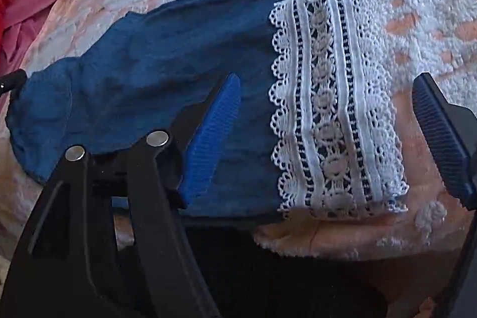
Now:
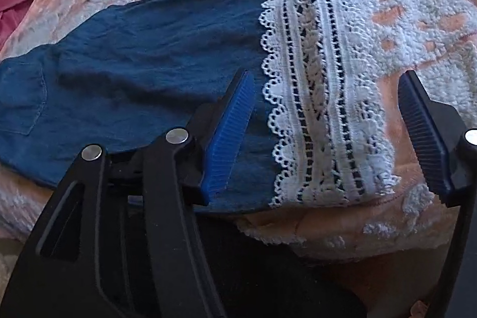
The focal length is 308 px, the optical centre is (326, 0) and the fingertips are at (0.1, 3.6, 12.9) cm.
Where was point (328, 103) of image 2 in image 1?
[337, 109]
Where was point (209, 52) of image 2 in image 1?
[222, 54]
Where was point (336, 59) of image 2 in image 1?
[346, 65]
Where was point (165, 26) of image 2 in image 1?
[181, 33]
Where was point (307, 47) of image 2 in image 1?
[317, 50]
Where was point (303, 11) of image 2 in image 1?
[314, 10]
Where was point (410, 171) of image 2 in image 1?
[422, 192]
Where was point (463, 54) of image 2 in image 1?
out of view
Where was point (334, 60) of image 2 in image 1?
[344, 65]
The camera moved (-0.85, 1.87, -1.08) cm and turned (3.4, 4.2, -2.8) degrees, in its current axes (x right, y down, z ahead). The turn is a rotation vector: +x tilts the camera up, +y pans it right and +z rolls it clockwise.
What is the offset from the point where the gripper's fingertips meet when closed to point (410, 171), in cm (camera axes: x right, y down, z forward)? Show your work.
Same point in image 1: (422, 192)
Lens distortion: too large to triangulate
Estimated depth ~ 13.9 cm
Right of the camera ~ 4.4 cm
Down from the camera ~ 9.0 cm
From the fingertips = (right, down, depth) - fingertips = (4.4, 9.0, 13.9) - (0.1, 3.6, 12.9) = (4.3, 5.4, 1.0) cm
Between the fingers? no
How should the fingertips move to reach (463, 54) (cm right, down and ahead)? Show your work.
Same point in image 1: out of view, so can't triangulate
Estimated depth ~ 17.2 cm
Right of the camera ~ 8.4 cm
Down from the camera ~ 3.3 cm
From the fingertips = (right, down, depth) - fingertips = (8.4, 3.3, 17.2) - (0.1, 3.6, 12.9) = (8.3, -0.3, 4.3) cm
Between the fingers? no
